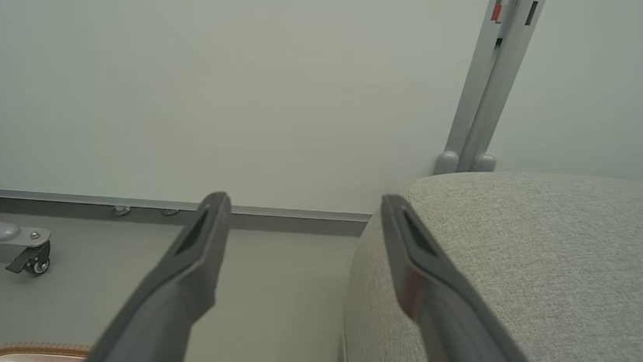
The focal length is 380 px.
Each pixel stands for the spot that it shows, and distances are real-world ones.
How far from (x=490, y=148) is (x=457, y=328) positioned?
712 millimetres

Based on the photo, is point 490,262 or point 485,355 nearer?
point 485,355

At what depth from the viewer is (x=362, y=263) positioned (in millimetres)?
439

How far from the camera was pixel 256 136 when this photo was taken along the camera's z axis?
68.7cm

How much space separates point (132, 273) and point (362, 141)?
494mm

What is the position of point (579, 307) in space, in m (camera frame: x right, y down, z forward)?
(0.179, 0.088, 0.274)

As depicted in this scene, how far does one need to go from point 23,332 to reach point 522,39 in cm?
92.6

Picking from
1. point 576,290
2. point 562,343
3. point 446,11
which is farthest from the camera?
point 446,11

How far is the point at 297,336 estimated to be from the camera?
62.5cm

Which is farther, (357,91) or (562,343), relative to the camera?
(357,91)

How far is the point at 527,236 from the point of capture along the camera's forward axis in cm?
33.7

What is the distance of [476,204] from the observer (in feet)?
1.254

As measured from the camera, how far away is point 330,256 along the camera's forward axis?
2.573 feet

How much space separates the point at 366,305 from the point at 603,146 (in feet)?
1.988

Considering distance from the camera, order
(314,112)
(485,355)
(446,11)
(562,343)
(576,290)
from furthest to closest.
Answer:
(314,112) → (446,11) → (576,290) → (562,343) → (485,355)

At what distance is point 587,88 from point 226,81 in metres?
0.609

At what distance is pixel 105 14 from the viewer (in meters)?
0.560

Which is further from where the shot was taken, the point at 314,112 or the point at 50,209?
the point at 50,209

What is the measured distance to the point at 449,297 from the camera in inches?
3.01

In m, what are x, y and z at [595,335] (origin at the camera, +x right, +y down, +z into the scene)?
(0.176, 0.099, 0.255)

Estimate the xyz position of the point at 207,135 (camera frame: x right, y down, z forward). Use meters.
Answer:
(-0.209, -0.083, 0.681)

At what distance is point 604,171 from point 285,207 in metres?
0.617

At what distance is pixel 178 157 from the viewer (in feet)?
2.306
